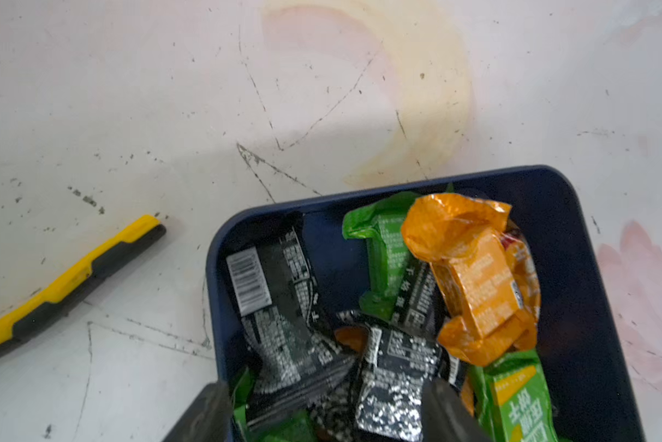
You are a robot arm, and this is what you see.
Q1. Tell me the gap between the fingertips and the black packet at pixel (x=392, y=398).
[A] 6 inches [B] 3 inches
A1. [B] 3 inches

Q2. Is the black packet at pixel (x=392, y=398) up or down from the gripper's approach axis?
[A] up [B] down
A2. [B] down

